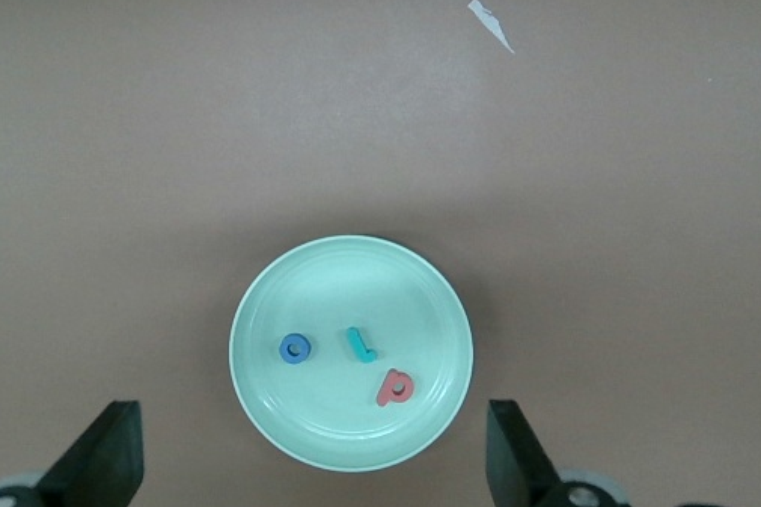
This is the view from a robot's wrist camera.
Straight-line range from the fingertips to the green plate at (342, 411): 35.7 centimetres.
